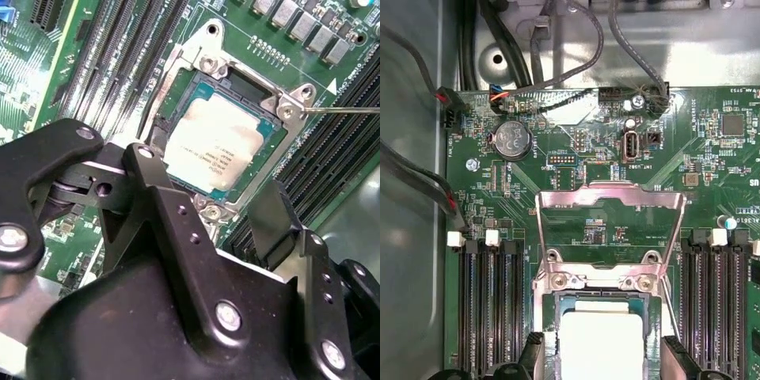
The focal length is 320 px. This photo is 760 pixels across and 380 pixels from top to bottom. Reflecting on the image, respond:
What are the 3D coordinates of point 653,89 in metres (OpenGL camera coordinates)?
(0.047, 0.056, -0.177)

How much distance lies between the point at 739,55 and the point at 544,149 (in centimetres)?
12.9

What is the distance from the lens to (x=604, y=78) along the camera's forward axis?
18.8 centimetres

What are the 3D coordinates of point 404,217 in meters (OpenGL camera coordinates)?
(-0.083, -0.014, -0.153)

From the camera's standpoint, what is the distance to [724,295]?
17.6 centimetres

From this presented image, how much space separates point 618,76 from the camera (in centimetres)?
18.7

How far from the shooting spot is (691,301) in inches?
7.03

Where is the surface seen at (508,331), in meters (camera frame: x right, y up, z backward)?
(-0.035, -0.080, -0.175)

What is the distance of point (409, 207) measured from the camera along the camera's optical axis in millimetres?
157

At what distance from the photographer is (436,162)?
6.87 inches

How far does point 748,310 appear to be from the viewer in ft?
0.558

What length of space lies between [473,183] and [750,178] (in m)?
0.157

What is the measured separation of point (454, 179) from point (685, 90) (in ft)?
0.458

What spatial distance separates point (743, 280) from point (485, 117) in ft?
0.548

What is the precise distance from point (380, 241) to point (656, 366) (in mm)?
162

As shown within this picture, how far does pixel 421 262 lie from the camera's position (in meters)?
0.165

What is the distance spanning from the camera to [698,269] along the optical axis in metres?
0.177
